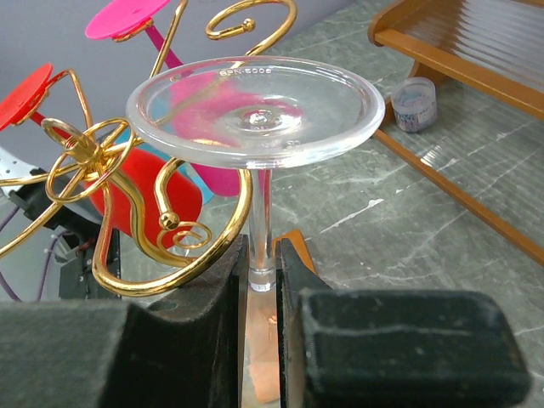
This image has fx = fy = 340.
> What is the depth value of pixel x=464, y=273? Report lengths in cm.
It's roughly 37.5cm from the lens.
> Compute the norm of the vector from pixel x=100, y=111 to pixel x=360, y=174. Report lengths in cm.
It comes to 62.5cm.
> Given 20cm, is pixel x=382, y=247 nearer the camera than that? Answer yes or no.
no
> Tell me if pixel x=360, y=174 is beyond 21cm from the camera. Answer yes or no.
yes
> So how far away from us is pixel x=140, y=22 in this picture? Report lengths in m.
I'd estimate 0.196m.
